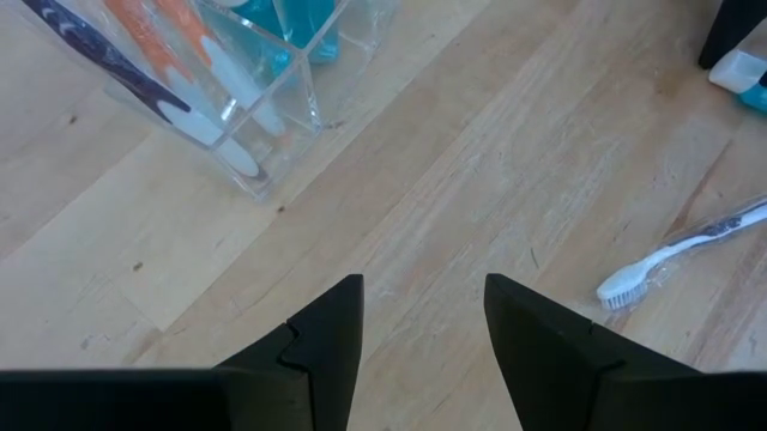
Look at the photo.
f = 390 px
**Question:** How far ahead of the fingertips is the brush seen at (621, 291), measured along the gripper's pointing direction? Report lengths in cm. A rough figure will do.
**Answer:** 10 centimeters.

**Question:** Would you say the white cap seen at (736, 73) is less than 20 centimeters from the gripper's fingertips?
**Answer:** No.

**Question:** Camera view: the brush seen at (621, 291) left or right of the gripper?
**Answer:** Right.

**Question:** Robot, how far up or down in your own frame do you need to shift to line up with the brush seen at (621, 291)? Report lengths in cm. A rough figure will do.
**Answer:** Down 6 centimeters.

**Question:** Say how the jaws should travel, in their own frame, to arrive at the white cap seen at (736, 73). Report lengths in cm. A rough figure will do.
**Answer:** Right 22 centimeters, up 6 centimeters and forward 18 centimeters.

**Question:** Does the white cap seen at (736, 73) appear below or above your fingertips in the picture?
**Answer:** Above.

